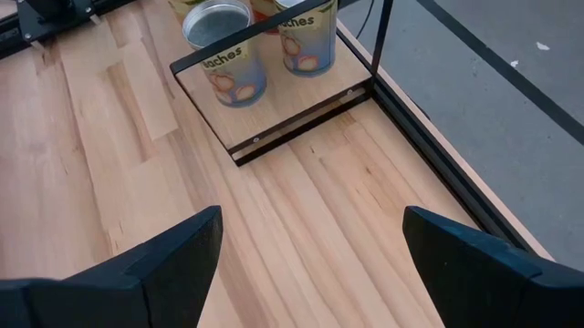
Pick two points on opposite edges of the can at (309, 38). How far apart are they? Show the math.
Physical span ≈ 6.1 cm
Edges: (281, 38), (335, 38)
Apparent span = 335 - 281 = 54 px
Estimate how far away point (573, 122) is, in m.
1.233
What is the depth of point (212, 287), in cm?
32.8
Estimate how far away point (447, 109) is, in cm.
132.0
